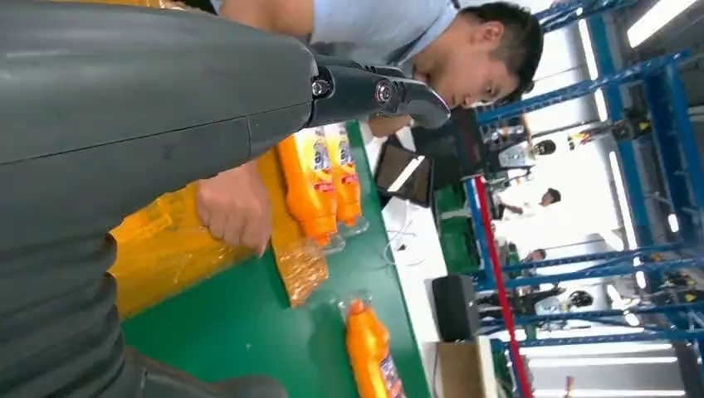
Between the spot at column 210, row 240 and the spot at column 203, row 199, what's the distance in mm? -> My estimate is 58 millimeters.
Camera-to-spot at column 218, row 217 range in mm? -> Estimated at 370 millimeters.
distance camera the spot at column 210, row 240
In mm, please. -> Close to 395 millimeters.
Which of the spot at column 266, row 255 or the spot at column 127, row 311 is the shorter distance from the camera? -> That's the spot at column 127, row 311.
